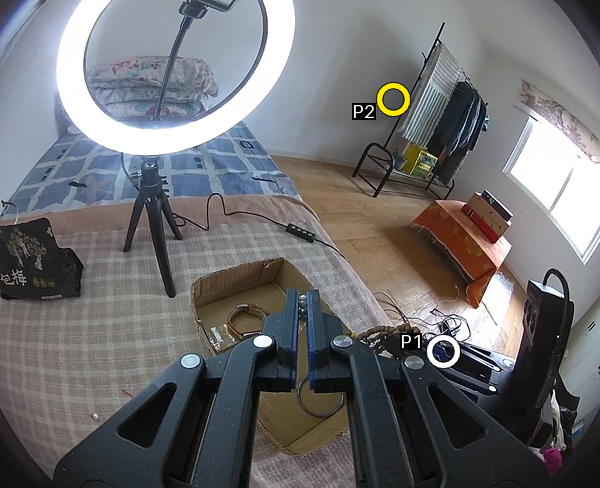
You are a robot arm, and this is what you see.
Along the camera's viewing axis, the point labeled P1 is 6 in out.
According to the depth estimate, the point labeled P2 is 70 in from the camera.
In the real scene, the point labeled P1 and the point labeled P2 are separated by 89 in, point to point.
